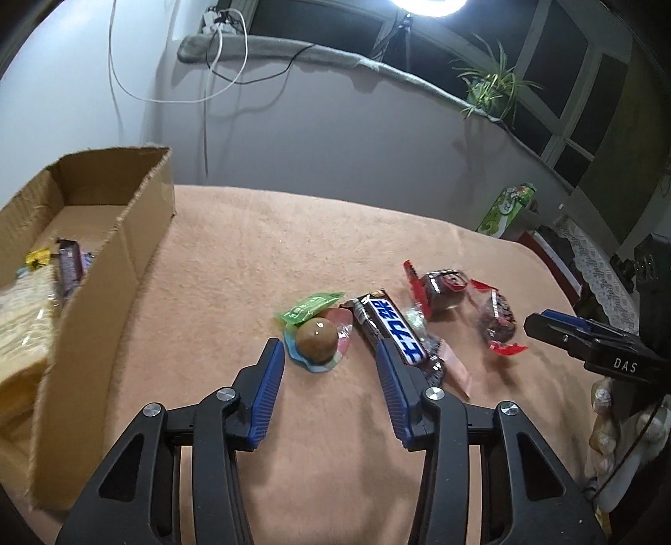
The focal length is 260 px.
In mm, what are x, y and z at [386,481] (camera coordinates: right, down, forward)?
(32, 115, 110)

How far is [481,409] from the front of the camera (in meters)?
0.066

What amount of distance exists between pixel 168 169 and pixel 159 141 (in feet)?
1.761

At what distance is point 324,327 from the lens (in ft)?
0.506

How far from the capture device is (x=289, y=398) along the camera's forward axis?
0.133 metres

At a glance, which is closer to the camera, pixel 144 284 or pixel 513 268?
pixel 144 284

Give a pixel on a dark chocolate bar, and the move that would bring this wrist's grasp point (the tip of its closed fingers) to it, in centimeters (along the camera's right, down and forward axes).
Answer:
[388,327], offset (3.8, -0.3, 3.1)

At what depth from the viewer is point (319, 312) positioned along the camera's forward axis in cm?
16.7

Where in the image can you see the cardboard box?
[105,268]

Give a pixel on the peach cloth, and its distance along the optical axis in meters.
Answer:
(235, 260), 0.188 meters

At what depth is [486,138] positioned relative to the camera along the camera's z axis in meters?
0.601

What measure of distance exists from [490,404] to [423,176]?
690 mm

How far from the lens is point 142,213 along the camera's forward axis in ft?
0.425

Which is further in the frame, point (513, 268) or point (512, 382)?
point (513, 268)

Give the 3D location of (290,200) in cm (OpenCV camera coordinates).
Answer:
(-4.2, -8.2, 26.2)

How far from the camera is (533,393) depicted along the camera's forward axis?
6.89 inches

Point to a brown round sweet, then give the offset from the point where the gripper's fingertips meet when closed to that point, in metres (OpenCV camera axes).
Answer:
(317,341), offset (-0.008, 0.002, 0.017)

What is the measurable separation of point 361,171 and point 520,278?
503mm

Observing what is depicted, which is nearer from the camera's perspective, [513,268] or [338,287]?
[338,287]

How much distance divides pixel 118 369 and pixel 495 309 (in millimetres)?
288

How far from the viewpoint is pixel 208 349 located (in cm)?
13.7
